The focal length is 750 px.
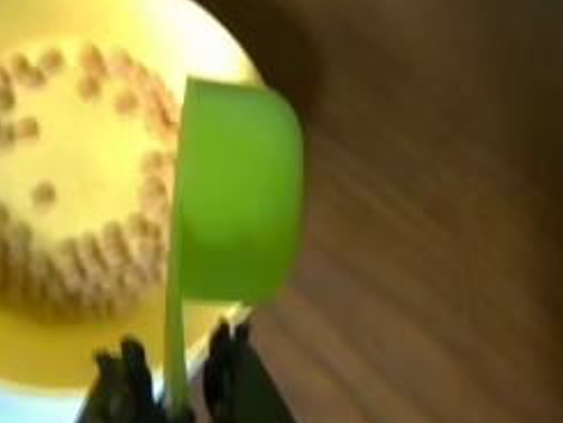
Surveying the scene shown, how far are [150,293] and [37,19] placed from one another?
3.74 inches

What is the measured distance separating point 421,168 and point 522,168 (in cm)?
4.5

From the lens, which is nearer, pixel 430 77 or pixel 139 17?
pixel 139 17

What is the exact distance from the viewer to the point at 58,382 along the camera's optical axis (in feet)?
0.656

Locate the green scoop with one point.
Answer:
[233, 205]

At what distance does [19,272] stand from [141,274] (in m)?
0.039

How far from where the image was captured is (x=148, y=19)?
0.716 feet

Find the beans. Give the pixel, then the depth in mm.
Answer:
(42, 205), 237 mm

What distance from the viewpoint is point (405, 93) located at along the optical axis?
31.8 centimetres

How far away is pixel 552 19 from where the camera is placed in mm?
337

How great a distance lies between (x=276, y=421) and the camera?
0.075m

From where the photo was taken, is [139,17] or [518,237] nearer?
[139,17]

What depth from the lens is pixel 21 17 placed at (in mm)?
215

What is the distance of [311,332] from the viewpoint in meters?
0.306

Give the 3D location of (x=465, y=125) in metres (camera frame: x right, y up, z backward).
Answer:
(0.075, 0.037, -0.325)

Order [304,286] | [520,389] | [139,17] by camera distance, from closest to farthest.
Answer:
[139,17] → [304,286] → [520,389]

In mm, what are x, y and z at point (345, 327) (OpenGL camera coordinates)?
(24, -45, -310)

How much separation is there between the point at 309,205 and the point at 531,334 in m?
0.108

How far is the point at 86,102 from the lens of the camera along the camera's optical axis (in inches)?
9.43
